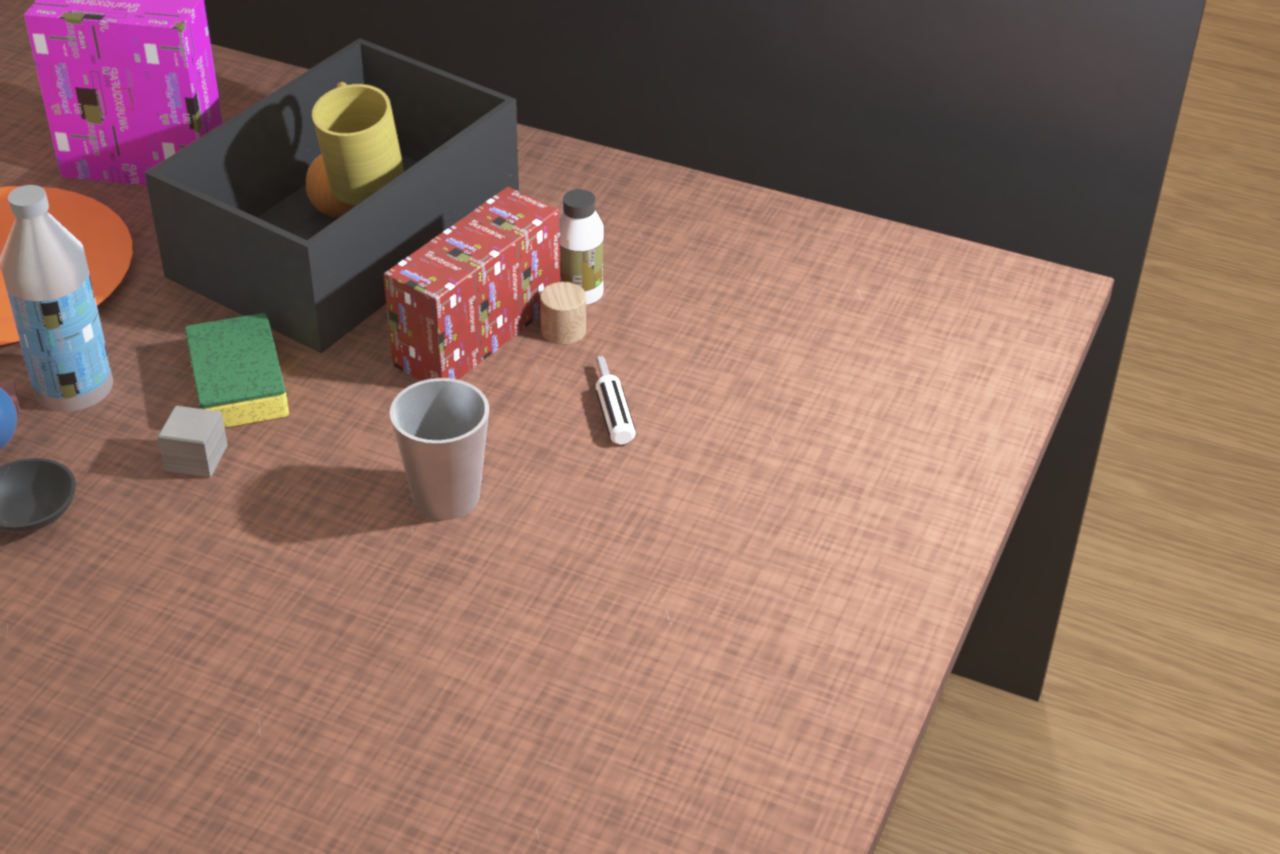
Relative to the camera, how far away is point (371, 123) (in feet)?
5.90

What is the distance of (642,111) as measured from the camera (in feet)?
6.91

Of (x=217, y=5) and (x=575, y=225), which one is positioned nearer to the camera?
(x=575, y=225)

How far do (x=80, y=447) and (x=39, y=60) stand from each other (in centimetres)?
44.6

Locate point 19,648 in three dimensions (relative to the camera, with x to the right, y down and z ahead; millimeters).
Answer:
(-478, 171, 1445)

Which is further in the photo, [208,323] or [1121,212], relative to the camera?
[1121,212]

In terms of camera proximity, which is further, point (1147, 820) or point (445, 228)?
point (1147, 820)

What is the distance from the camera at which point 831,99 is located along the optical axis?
199.4 centimetres

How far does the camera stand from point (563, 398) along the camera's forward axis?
1.68 metres

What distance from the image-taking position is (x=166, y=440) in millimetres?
1570

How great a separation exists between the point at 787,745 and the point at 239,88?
1.06 metres

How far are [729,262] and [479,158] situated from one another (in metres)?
0.26

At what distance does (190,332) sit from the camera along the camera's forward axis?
66.44 inches

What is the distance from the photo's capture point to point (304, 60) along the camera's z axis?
2.27 meters

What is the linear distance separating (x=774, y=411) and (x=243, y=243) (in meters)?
0.50

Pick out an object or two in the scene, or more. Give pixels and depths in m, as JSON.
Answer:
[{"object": "bowl", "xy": [34, 493], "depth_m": 1.569}]

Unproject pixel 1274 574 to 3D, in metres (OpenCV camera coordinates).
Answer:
(0.881, 0.205, 2.602)

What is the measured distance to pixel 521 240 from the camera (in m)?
1.68
